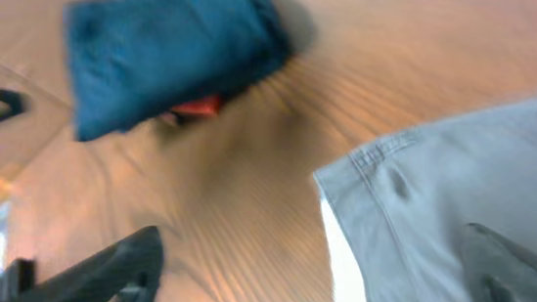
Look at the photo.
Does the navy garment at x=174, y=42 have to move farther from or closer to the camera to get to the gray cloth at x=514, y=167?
closer
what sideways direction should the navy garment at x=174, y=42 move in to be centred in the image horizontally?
right
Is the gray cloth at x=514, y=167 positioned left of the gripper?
no
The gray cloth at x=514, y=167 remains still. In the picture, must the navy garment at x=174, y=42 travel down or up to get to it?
down
